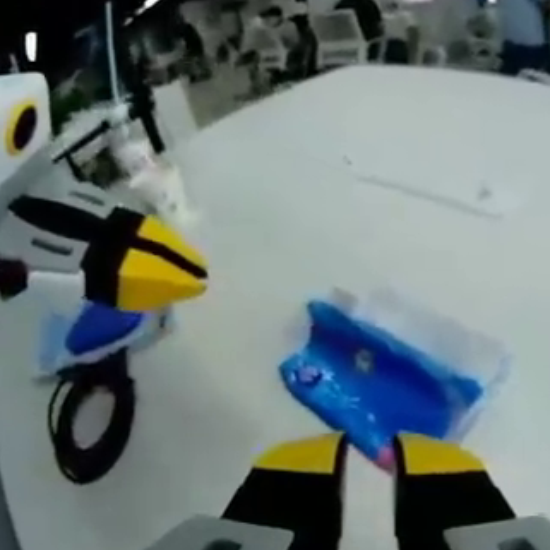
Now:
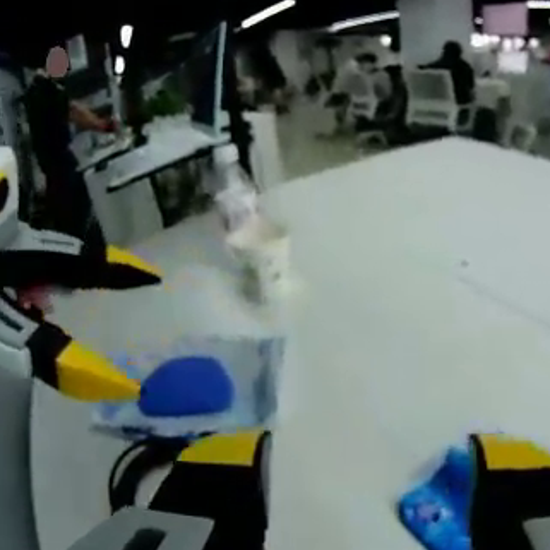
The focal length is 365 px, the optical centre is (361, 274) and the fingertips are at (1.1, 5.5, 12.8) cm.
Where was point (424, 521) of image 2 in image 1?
[305, 384]
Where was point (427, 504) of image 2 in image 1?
[307, 366]
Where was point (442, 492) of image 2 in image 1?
[322, 354]
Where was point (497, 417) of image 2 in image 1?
[384, 279]
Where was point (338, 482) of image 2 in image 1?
[228, 363]
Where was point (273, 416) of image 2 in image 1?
[171, 320]
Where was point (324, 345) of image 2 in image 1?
[218, 253]
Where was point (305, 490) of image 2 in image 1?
[201, 377]
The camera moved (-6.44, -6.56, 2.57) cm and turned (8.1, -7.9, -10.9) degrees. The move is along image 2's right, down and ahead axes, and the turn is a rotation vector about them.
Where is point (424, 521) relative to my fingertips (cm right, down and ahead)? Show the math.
Same point in image 1: (305, 384)
Lens distortion: too large to triangulate
Estimated depth ≈ 20.2 cm
Right of the camera ≈ 4.2 cm
Down from the camera ≈ 16.7 cm
From the fingertips = (right, down, depth) - fingertips = (4.2, 16.7, 20.2) - (1.1, 5.5, 12.8) = (3.1, 11.2, 7.4) cm
Would the fingertips close on that exact spot? no
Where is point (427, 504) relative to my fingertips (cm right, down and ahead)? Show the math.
Same point in image 1: (307, 366)
Lens distortion: too large to triangulate
Estimated depth ≈ 21.2 cm
Right of the camera ≈ 4.5 cm
Down from the camera ≈ 15.9 cm
From the fingertips = (right, down, depth) - fingertips = (4.5, 15.9, 21.2) - (1.1, 5.5, 12.8) = (3.4, 10.4, 8.4) cm
Would the fingertips close on that exact spot? no
